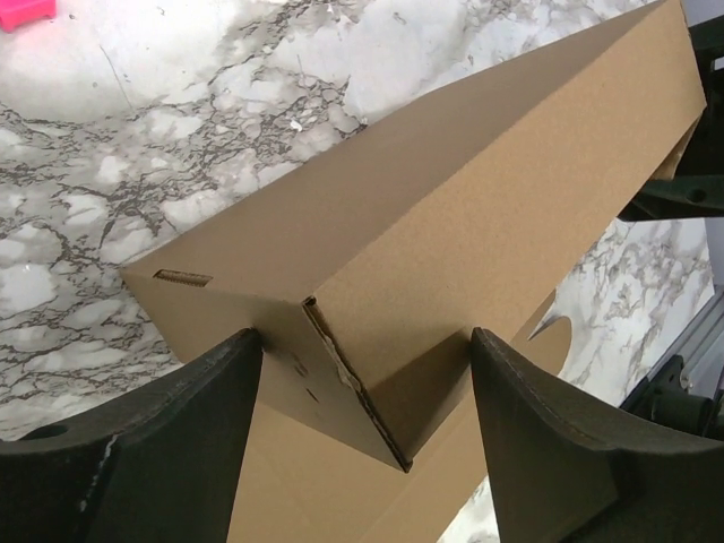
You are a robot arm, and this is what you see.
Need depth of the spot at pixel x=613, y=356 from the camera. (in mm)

Approx. 558 millimetres

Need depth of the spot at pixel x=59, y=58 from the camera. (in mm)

Approx. 241 millimetres

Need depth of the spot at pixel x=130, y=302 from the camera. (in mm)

Approx. 260 millimetres

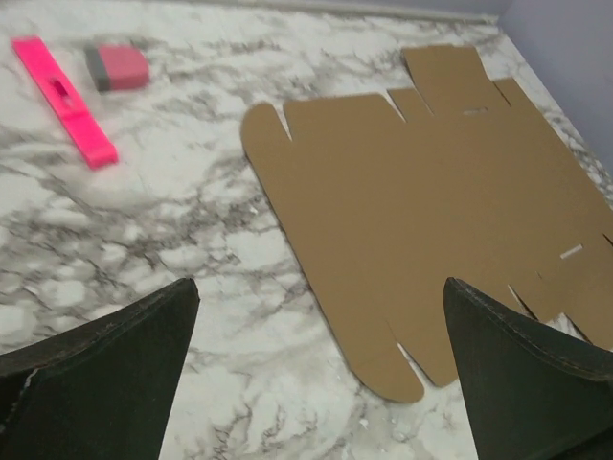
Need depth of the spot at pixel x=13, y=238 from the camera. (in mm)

Approx. 340 millimetres

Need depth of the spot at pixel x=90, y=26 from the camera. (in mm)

Approx. 467 millimetres

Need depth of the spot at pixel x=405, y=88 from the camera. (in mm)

Approx. 601 millimetres

